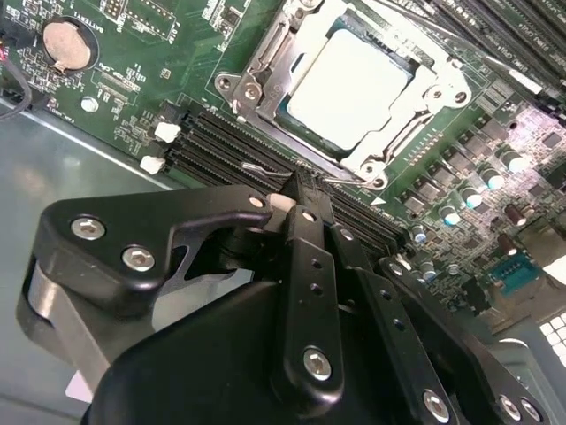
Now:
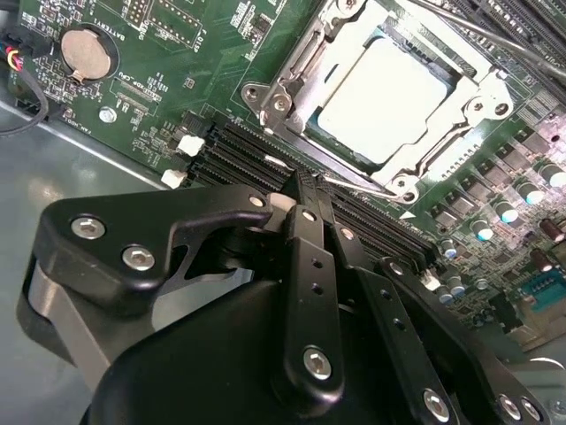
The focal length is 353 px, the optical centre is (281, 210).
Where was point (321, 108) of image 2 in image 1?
[289, 96]
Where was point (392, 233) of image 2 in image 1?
[364, 219]
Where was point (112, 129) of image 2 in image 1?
[94, 118]
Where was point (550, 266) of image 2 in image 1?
[515, 251]
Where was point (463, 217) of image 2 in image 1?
[431, 203]
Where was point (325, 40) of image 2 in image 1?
[290, 31]
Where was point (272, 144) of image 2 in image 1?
[246, 132]
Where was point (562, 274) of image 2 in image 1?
[529, 259]
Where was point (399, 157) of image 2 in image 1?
[366, 143]
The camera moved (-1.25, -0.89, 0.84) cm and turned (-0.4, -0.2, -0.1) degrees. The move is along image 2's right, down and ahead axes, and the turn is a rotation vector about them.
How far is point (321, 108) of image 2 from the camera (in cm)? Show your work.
Same point in image 1: (289, 96)
Lens distortion: small
Without the rotation = (289, 96) rotated by (0.4, 0.2, 0.1) degrees = (290, 93)
Disparity in x = 290 - 321 = -31 px
Pixels from centre = 290 - 281 = 9 px
Depth = (focal length × move right - pixels from centre × move ahead) / disparity = (353 × (-1.25) - 9 × 0.84) / (-31) = (-441.25 - 7.56) / (-31) = -448.81 / (-31) = 14.5 cm
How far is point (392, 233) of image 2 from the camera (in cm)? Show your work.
Same point in image 1: (364, 219)
Lens distortion: small
Without the rotation = (364, 219) rotated by (0.4, 0.2, 0.1) degrees = (365, 217)
Disparity in x = 365 - 392 = -27 px
Pixels from centre = 365 - 281 = 84 px
Depth = (focal length × move right - pixels from centre × move ahead) / disparity = (353 × (-1.25) - 84 × 0.84) / (-27) = (-441.25 - 70.56) / (-27) = -511.81 / (-27) = 19.0 cm
